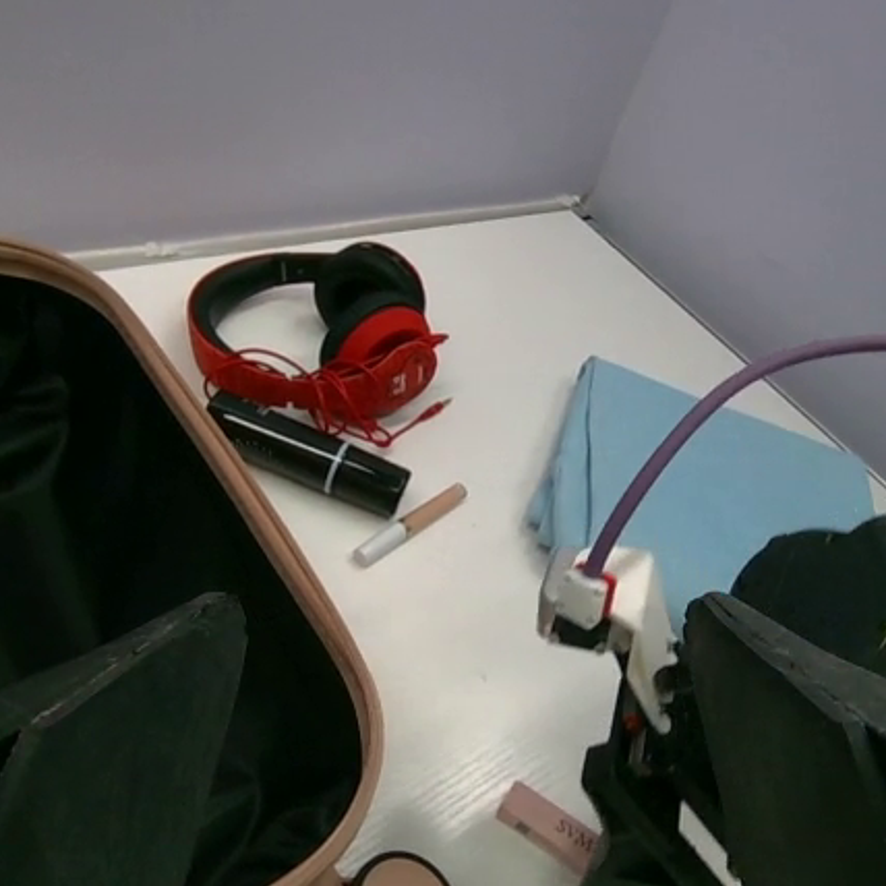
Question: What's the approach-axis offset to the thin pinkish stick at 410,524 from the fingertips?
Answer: 26.3 centimetres

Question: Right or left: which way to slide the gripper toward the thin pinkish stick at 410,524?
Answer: left

